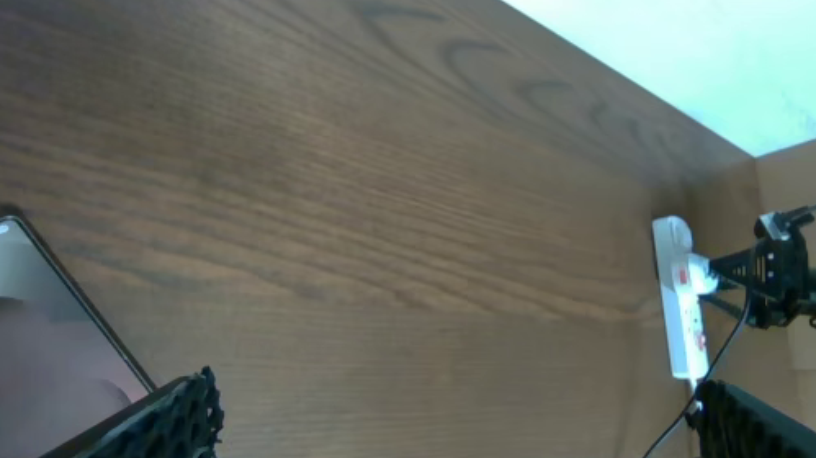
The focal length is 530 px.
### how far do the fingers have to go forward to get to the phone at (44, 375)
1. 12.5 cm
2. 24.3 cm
1

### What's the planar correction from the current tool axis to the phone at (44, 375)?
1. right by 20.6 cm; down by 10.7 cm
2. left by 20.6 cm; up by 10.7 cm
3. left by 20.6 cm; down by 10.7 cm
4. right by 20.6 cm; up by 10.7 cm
3

